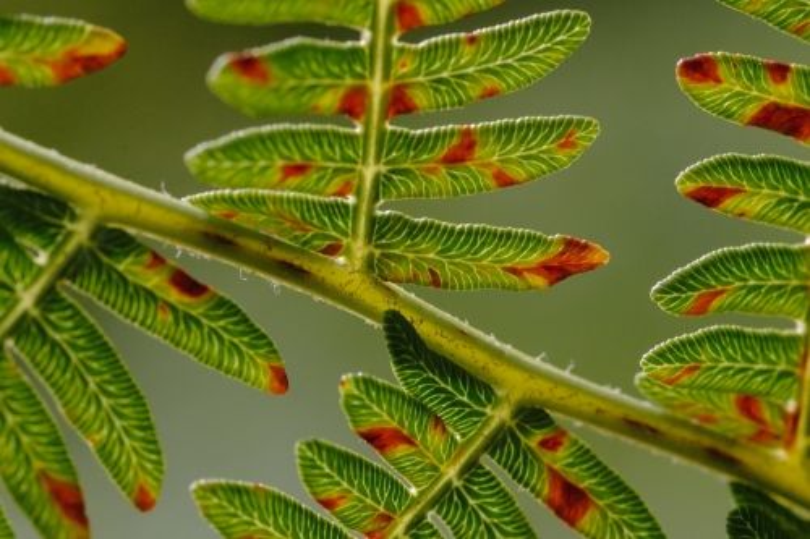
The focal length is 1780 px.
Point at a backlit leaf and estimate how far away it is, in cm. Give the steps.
Pixel: (483, 62)
Edges: (391, 91), (588, 28)
Apparent size = sqrt((588 - 391)^2 + (91 - 28)^2) = 207 px
Actual size ≈ 1.2 cm
Depth = focal length * actual size / apparent size = 1780 * 1.2 / 207 = 10.3 cm
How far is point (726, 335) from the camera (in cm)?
11.4
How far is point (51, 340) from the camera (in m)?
0.104
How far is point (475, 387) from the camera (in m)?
0.111
